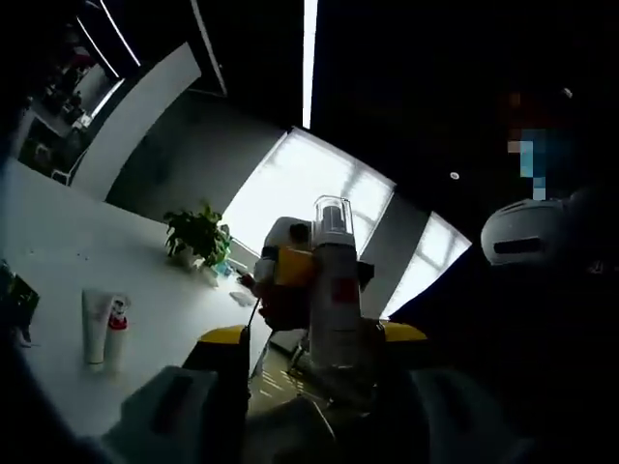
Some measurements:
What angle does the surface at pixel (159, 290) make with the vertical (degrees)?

~90 deg

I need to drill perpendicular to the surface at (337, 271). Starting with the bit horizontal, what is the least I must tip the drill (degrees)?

~11 deg

